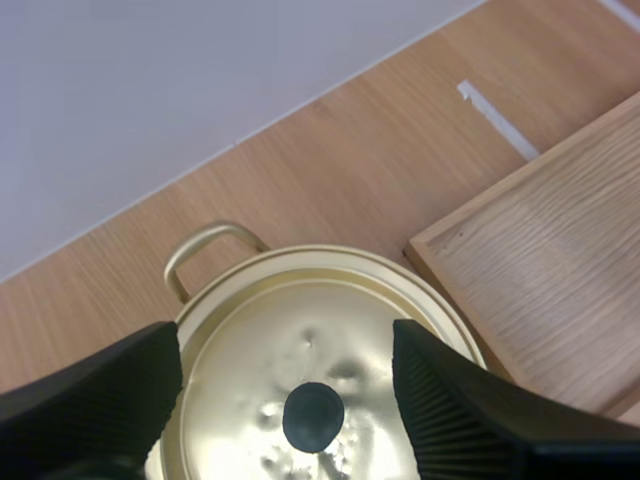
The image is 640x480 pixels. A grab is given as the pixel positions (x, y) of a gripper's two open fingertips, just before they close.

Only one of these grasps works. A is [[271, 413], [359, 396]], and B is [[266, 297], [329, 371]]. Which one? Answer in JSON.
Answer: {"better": "A", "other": "finger_hits_object"}

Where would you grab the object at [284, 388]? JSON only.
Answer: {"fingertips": [[261, 409], [374, 412]]}

